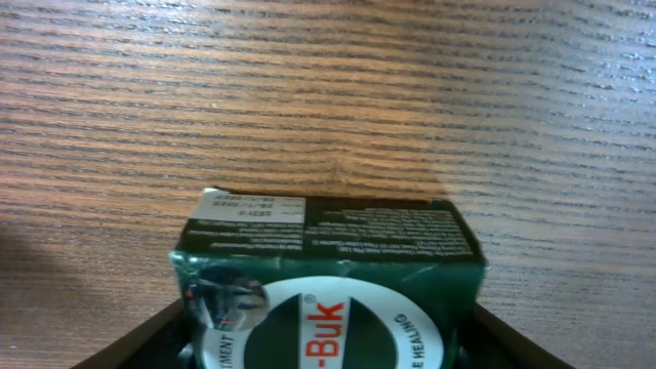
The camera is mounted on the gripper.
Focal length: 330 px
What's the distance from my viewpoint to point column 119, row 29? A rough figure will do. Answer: About 7 centimeters.
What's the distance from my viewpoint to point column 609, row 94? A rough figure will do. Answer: About 7 centimeters.
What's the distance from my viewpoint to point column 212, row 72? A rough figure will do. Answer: About 7 centimeters.
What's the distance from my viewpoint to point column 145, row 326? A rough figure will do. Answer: About 7 centimeters.
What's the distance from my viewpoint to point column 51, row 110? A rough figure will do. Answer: About 8 centimeters.
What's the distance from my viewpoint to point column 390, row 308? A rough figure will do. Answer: About 7 centimeters.
